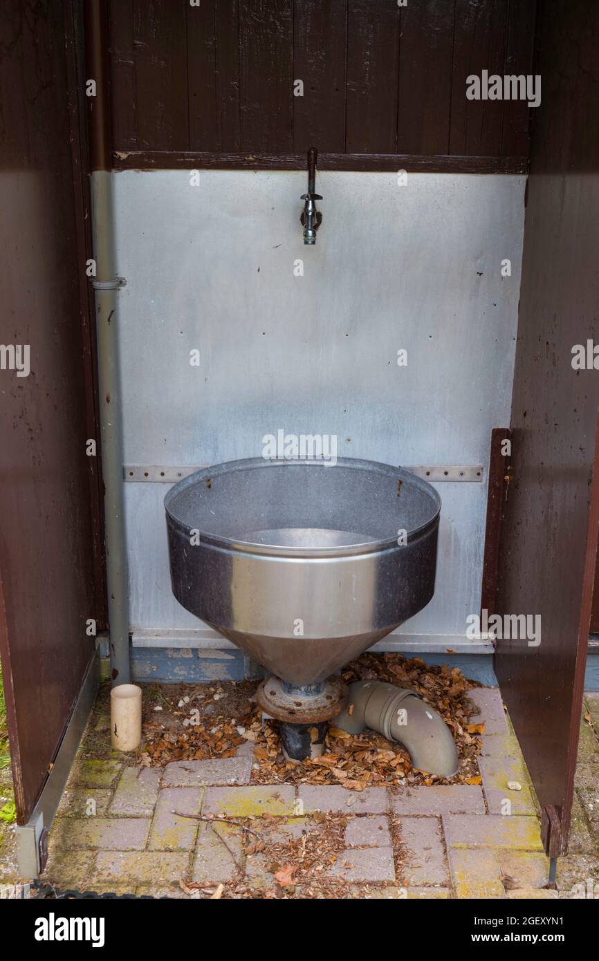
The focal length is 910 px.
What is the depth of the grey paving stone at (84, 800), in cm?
337.5
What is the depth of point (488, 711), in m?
3.947
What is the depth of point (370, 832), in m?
3.221
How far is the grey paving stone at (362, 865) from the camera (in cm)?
305.9
